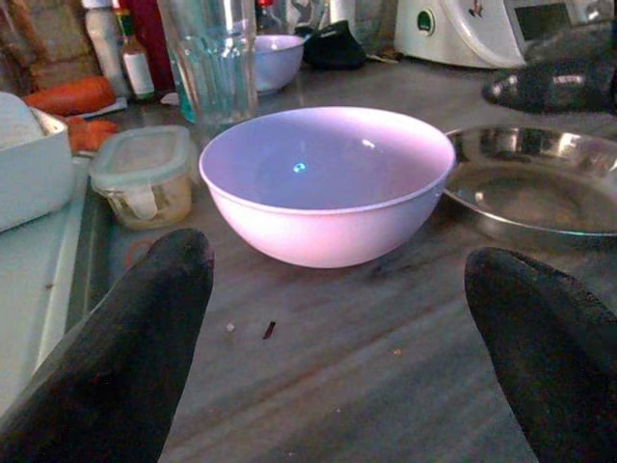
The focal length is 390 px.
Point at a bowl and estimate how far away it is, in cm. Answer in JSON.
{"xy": [322, 187], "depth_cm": 27.4}
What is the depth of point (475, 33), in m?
0.515
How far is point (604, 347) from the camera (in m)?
0.059
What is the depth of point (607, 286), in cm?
20.9
